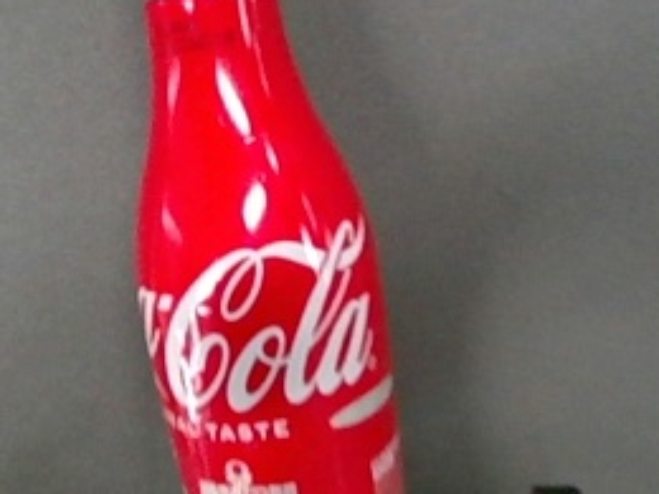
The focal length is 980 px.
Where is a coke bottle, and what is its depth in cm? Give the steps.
Pixel: (262, 295)
Edges: (149, 341), (381, 300)
Apparent size = sqrt((381 - 149)^2 + (341 - 300)^2) = 236 px
Real size ≈ 4.9 cm
Distance from the camera = focal length * real size / apparent size = 980 * 4.9 / 236 = 20.3 cm
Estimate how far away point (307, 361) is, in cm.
19.2
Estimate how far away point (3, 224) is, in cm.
24.0
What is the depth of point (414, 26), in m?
0.228
